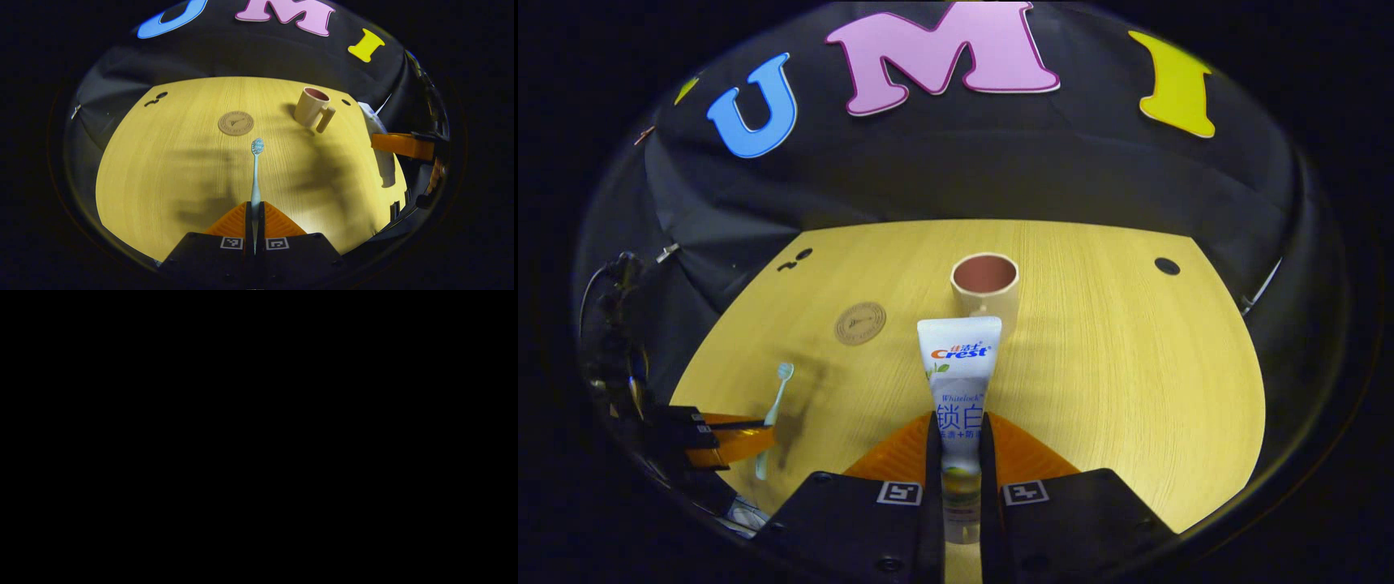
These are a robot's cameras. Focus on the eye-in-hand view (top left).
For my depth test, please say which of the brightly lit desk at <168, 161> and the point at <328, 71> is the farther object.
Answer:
The point at <328, 71>
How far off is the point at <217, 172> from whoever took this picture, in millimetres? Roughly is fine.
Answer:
234 millimeters
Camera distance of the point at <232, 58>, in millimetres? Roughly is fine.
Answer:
392 millimeters
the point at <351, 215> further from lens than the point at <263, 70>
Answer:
No
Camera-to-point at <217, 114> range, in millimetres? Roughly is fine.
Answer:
334 millimeters
